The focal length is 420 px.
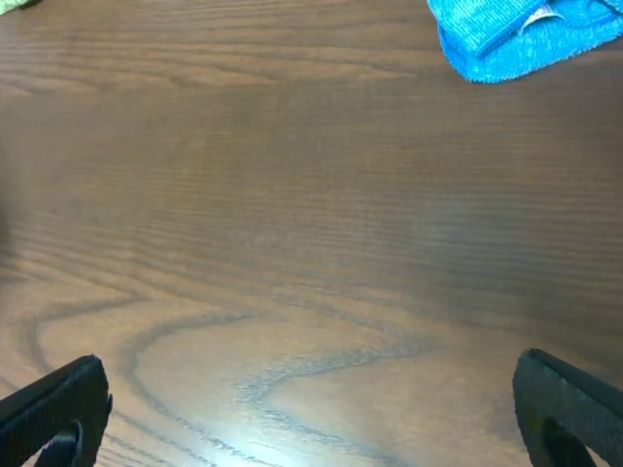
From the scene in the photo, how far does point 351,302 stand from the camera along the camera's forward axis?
0.813 feet

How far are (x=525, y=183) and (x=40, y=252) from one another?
354 millimetres

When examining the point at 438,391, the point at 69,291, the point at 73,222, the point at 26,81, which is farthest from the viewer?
the point at 26,81

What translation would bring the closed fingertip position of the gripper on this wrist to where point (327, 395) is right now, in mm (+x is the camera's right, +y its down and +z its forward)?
(11, 55, 139)

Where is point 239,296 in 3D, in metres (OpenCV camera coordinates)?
(-0.046, 0.040, 0.270)

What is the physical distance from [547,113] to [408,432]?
201 mm

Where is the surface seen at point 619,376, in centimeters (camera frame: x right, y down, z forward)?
(14.6, 6.8, 20.0)

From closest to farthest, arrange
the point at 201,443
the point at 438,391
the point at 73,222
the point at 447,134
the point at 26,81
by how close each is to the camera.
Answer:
the point at 438,391, the point at 201,443, the point at 447,134, the point at 73,222, the point at 26,81

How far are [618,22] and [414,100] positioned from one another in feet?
0.41

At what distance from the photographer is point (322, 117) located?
299mm

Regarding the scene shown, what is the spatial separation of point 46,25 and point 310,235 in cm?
40.4

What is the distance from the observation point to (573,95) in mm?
254

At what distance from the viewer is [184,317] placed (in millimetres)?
276

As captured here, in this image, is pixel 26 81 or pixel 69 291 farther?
pixel 26 81

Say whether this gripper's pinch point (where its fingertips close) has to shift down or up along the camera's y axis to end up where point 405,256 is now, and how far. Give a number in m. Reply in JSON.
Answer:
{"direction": "up", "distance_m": 0.021}

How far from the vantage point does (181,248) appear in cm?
29.5

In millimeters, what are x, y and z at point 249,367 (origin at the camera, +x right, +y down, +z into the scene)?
(-37, 80, 251)

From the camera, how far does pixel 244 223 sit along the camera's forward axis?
0.943 feet

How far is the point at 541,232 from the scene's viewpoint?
0.763 feet

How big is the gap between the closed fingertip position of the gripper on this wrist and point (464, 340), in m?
0.15

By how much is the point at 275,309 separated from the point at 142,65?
265 millimetres

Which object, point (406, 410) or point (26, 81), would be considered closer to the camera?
point (406, 410)

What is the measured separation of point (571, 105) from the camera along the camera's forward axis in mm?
252

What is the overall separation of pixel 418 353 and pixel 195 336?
138mm

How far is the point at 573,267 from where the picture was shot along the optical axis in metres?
0.22

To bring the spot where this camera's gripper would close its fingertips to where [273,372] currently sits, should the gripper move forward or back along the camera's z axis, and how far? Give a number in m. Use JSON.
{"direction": "forward", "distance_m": 0.152}

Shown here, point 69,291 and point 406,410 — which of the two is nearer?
point 406,410
